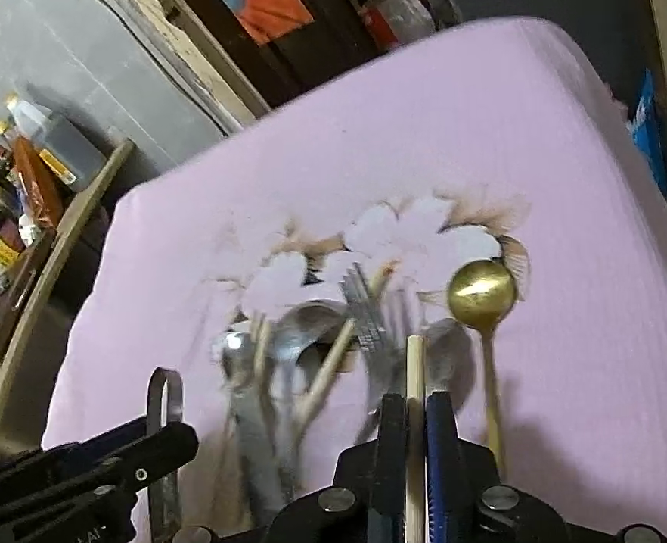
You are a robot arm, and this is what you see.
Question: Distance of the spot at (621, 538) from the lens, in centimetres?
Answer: approximately 5.8 cm

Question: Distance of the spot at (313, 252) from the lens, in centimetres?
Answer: approximately 27.2 cm

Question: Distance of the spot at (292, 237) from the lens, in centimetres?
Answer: approximately 29.4 cm

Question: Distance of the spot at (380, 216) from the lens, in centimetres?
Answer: approximately 25.4 cm

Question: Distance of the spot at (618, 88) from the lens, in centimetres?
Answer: approximately 92.2 cm

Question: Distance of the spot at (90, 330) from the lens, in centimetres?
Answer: approximately 40.1 cm

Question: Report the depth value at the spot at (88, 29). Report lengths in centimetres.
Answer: approximately 63.8 cm

